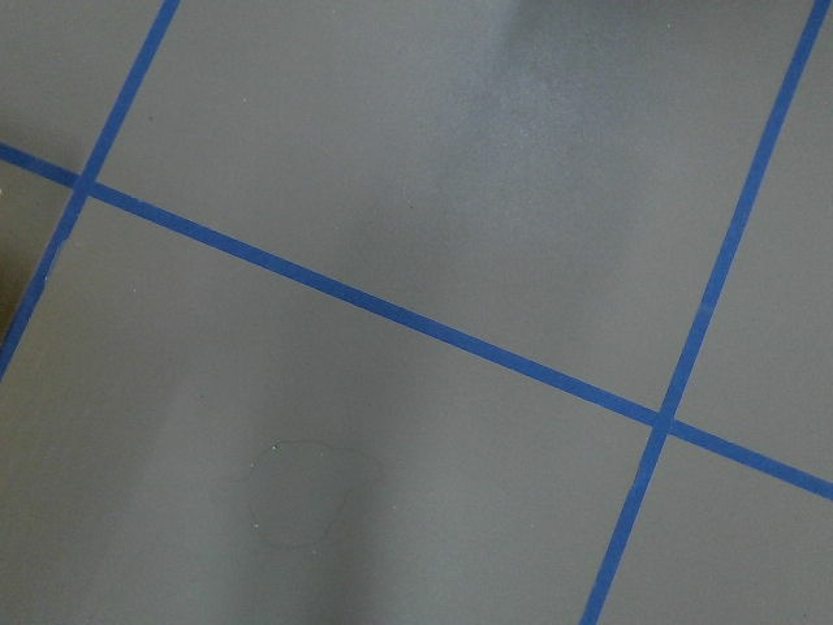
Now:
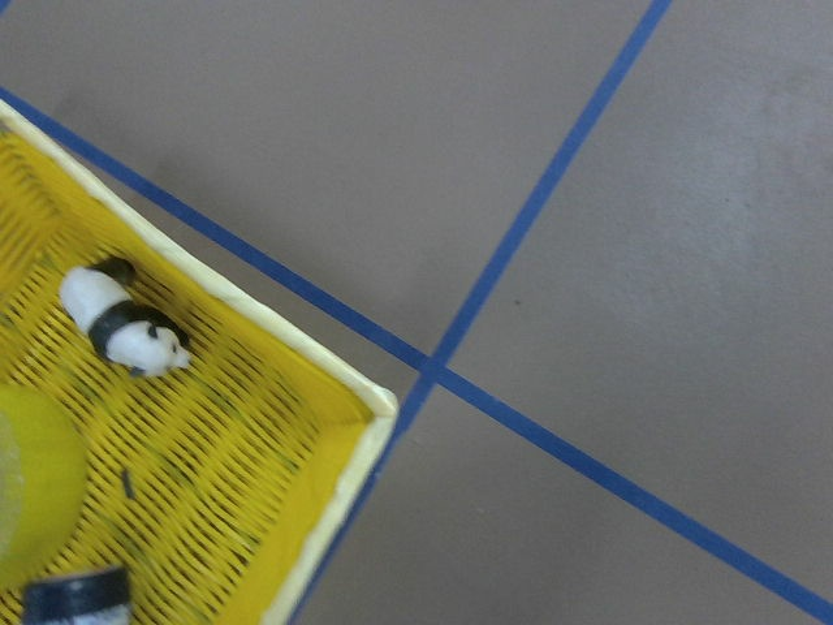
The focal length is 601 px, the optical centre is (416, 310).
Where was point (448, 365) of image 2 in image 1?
[98, 179]
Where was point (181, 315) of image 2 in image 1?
out of view
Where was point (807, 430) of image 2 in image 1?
[388, 188]
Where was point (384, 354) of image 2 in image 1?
[40, 178]
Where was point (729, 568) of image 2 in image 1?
[336, 301]
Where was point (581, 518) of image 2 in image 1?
[220, 285]
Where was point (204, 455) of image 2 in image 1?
out of view
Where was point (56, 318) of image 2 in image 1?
out of view
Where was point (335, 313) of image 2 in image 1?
out of view
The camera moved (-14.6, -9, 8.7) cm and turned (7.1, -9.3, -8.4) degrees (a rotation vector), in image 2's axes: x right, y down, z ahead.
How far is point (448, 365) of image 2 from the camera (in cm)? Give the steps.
Same point in image 1: (98, 179)
Lens distortion: small
Corrected for the turn = (98, 179) rotated by (-7.1, 9.3, 8.4) degrees = (234, 227)
Disparity in x = 234 − 448 = -214 px
Pixels from centre = 234 − 416 = -182 px
Depth = (focal length × move right − pixels from centre × move ahead) / disparity = (601 × (-14.6) − (-182) × 8.7) / (-214) = (-8774.6 − (-1583.4)) / (-214) = -7191.2 / (-214) = 33.6 cm
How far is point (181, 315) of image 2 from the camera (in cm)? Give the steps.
Same point in image 1: out of view, so can't triangulate
Depth ≈ 34.8 cm
